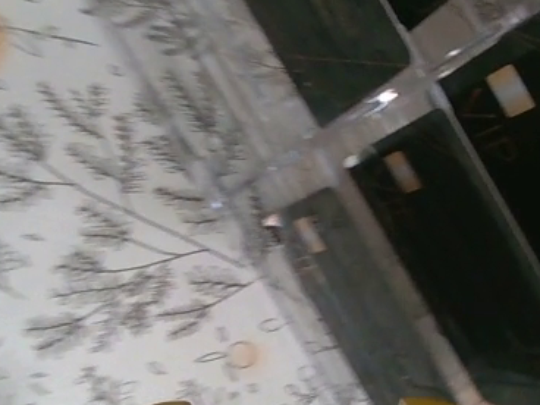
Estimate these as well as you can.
est. distance the surface at 248,273 to the surface at 282,404: 5 centimeters
distance the surface at 300,260 to the surface at 132,399: 7 centimeters
the surface at 248,273 camera range: 19 centimeters
camera range to the surface at 132,399: 19 centimeters
the surface at 282,404 camera depth: 19 centimeters
